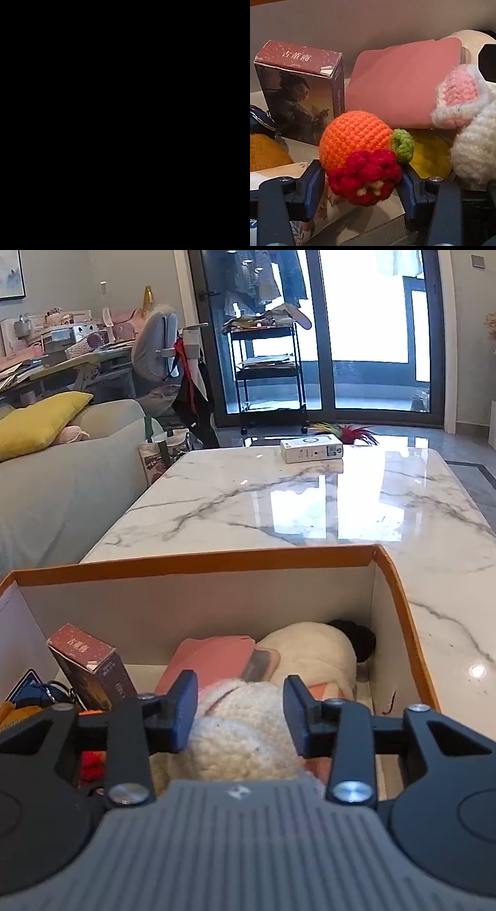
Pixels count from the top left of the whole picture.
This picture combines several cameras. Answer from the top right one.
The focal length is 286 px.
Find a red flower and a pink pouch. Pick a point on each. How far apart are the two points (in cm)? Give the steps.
Red flower: pixel (363, 175), depth ≈ 11.4 cm
Pink pouch: pixel (398, 85), depth ≈ 21.0 cm
Offset across the image ≈ 4.9 cm
Depth offset = 21.0 - 11.4 = 9.6 cm
Distance = sqrt(offset across the image^2 + depth offset^2) = sqrt(4.9^2 + 9.6^2) = 10.8 cm
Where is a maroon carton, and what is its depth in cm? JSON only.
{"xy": [303, 89], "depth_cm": 17.8}
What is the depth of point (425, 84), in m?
0.196
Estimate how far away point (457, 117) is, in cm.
11.6
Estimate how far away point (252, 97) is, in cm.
25.9
